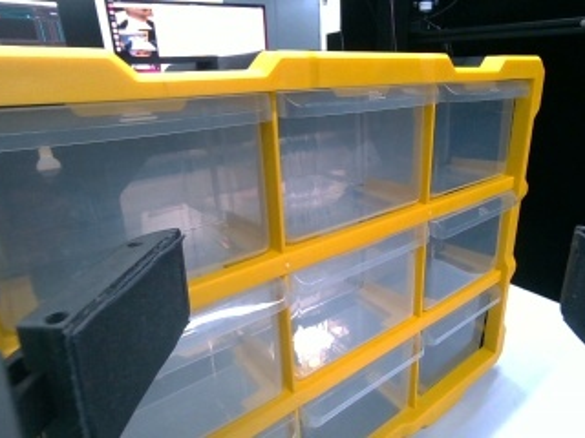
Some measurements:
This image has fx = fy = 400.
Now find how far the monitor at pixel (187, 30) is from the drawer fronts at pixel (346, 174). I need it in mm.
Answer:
approx. 1579 mm
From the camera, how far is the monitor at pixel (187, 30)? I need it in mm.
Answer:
approx. 1575 mm
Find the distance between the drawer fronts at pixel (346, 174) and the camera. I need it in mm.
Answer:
approx. 230 mm
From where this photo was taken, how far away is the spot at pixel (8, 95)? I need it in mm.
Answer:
approx. 127 mm
